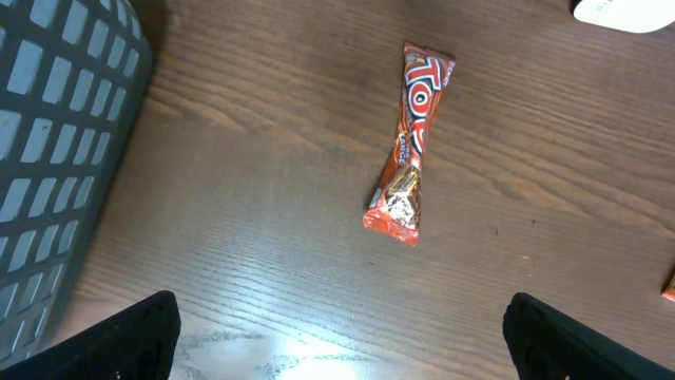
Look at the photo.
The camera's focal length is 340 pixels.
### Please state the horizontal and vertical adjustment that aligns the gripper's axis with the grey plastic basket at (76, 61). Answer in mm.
The alignment correction needed for the grey plastic basket at (76, 61) in the end effector's frame is 158 millimetres to the left and 52 millimetres up.

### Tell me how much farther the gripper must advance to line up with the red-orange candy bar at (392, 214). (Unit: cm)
19.2 centimetres.

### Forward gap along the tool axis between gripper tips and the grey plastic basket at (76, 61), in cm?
Roughly 14.6 centimetres ahead of the tips.

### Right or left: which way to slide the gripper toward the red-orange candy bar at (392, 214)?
Right, that's it.

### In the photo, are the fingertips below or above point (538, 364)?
The fingertips appear above point (538, 364) in the photo.

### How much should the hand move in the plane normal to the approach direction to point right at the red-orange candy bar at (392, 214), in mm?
It's 47 millimetres to the right and 80 millimetres down.

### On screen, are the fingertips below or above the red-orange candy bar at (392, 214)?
The fingertips appear below the red-orange candy bar at (392, 214) in the image.

